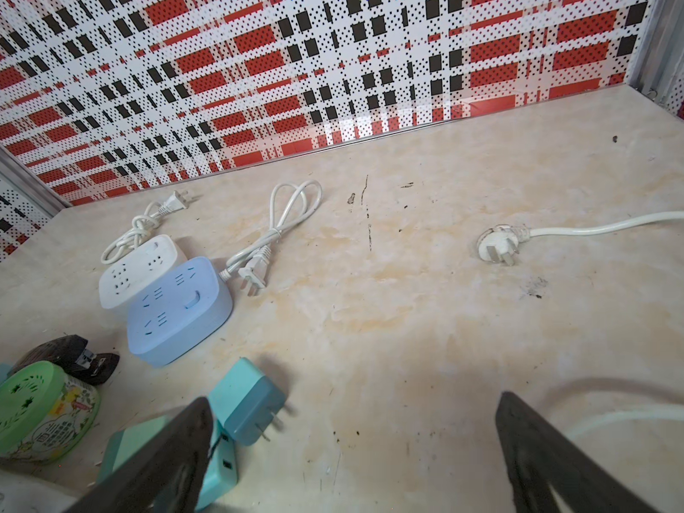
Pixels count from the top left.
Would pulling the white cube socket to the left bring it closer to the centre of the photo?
no
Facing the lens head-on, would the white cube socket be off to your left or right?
right
